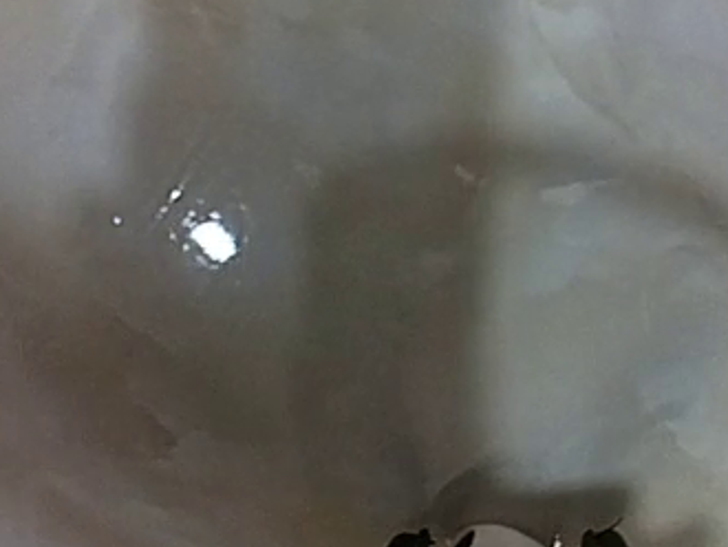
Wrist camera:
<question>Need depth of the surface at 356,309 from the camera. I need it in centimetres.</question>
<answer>Roughly 8.9 cm</answer>
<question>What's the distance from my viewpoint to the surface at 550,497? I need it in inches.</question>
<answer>Roughly 3.8 in</answer>
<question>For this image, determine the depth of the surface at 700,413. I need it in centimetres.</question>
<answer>Roughly 9.0 cm</answer>
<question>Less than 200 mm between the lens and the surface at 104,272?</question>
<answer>Yes</answer>
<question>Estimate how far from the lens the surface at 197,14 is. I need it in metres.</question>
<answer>Roughly 0.077 m</answer>
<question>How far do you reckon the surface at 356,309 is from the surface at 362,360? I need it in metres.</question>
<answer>Roughly 0.007 m</answer>
